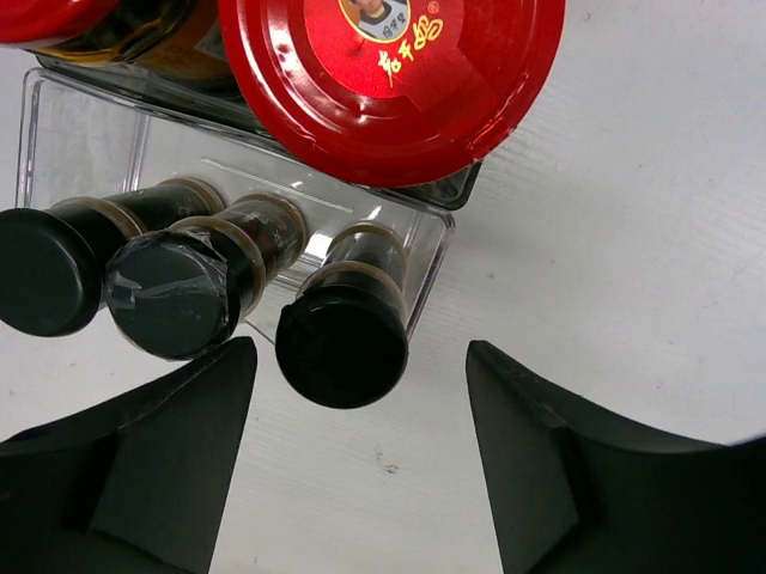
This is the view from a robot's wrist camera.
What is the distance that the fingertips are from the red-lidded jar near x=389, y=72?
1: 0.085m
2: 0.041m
1
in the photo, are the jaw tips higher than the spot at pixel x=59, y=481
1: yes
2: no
1
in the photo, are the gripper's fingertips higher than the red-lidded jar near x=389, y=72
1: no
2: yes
1
